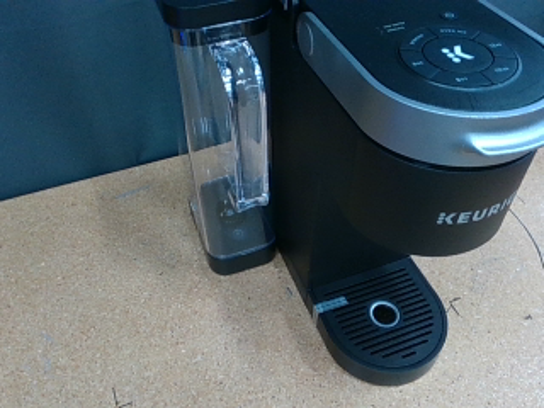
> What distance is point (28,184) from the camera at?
65 cm
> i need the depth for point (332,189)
38 cm
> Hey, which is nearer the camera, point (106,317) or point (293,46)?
Point (293,46)
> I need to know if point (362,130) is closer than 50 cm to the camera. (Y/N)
Y
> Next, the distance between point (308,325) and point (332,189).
20 cm
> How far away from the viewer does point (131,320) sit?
53 cm
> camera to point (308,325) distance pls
52 cm
